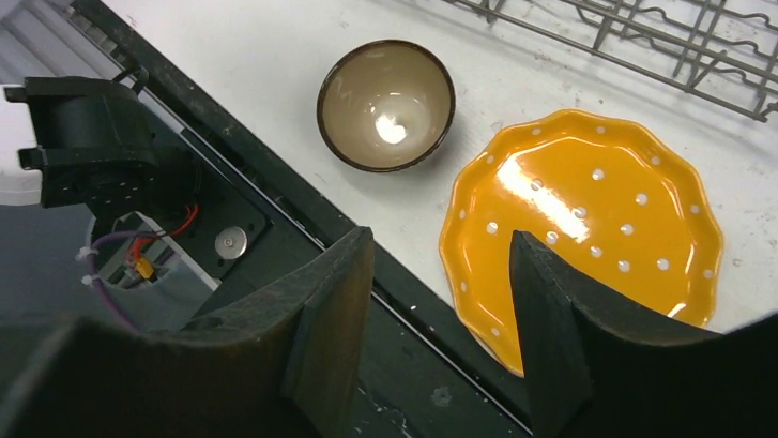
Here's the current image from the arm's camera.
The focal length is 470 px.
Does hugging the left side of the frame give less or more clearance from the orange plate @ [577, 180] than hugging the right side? more
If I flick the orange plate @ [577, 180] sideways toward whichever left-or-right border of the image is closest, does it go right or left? right
